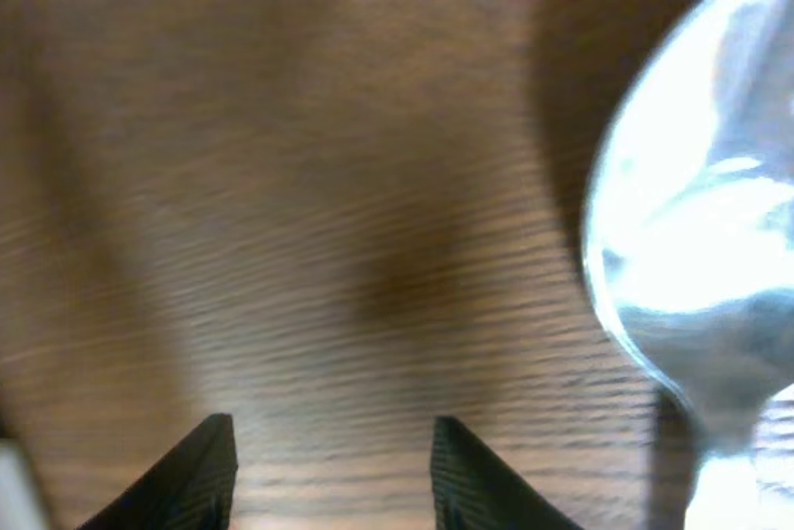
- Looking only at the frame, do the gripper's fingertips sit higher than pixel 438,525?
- Yes.
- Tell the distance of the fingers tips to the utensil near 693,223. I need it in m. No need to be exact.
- The utensil near 693,223 is 0.08 m away.
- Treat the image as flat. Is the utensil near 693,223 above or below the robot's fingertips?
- In the image, the utensil near 693,223 is above the robot's fingertips.
